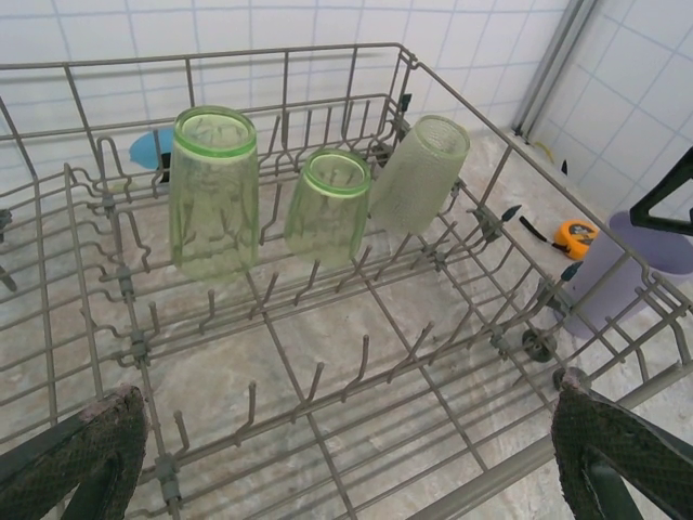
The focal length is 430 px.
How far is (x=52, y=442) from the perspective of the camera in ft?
0.221

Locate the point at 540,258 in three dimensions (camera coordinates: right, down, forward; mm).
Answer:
(252, -5, 544)

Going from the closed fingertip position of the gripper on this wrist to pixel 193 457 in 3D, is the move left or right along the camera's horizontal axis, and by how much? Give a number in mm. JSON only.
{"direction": "left", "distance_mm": 118}

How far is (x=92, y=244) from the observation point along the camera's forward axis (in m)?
0.410

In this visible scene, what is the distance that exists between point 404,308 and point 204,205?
23.8 cm

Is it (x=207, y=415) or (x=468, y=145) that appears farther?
(x=468, y=145)

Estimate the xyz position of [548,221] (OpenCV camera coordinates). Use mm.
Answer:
(289, -58, 600)

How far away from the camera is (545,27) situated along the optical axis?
673mm

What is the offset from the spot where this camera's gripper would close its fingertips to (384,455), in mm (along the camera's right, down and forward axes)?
(32, 129, 260)

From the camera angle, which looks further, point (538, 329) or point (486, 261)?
point (486, 261)

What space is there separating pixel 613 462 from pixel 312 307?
1.230 ft

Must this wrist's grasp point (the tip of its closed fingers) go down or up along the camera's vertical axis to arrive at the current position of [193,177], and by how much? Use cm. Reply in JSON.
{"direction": "up", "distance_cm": 9.6}

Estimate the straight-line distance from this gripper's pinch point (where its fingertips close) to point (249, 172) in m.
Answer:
0.265

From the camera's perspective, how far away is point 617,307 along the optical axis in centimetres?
40.7

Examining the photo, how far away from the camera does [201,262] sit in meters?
0.376

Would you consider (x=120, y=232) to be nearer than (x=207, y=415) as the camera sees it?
No

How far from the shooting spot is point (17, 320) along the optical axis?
37.6 centimetres

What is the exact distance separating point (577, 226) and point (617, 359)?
0.261m

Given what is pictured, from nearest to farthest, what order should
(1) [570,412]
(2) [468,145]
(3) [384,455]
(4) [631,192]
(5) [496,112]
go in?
1. (1) [570,412]
2. (3) [384,455]
3. (2) [468,145]
4. (4) [631,192]
5. (5) [496,112]

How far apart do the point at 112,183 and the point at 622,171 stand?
0.754 metres

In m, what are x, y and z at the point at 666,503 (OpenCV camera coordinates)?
(0.049, 0.036, 0.064)

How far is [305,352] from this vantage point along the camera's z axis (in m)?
0.409

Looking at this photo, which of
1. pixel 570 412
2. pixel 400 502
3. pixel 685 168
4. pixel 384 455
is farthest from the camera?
pixel 384 455

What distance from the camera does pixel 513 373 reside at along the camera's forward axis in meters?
0.425

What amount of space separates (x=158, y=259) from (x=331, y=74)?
0.331 metres

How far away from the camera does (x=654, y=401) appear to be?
42.7cm

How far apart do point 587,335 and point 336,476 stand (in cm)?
31.6
